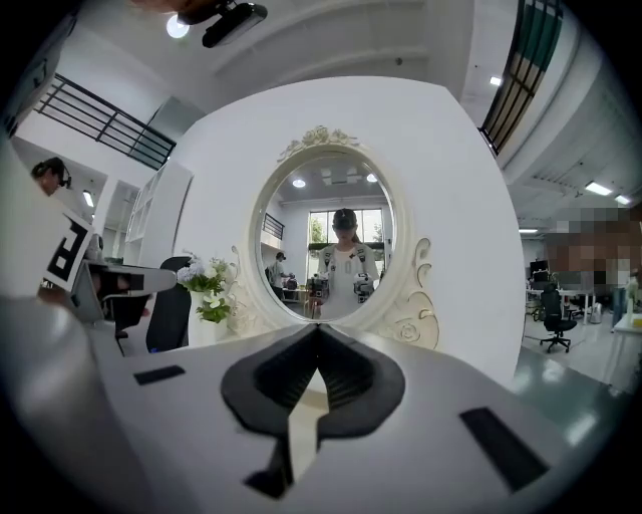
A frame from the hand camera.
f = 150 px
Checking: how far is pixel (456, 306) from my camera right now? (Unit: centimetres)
29.3
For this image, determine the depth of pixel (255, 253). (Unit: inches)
19.3
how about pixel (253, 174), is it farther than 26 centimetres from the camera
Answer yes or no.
Yes.
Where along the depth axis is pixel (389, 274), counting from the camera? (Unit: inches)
13.7
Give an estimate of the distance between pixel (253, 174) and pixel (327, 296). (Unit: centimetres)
56.9
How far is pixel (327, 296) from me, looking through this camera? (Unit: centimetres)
41.4
